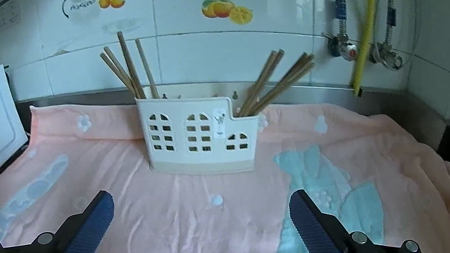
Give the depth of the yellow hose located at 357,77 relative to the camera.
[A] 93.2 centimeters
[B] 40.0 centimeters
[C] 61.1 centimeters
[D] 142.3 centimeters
[B] 40.0 centimeters
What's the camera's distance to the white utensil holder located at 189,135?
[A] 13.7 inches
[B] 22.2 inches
[A] 13.7 inches
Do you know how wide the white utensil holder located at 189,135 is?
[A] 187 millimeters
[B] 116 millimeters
[A] 187 millimeters
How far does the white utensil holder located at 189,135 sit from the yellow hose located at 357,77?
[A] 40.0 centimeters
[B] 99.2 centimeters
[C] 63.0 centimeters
[A] 40.0 centimeters
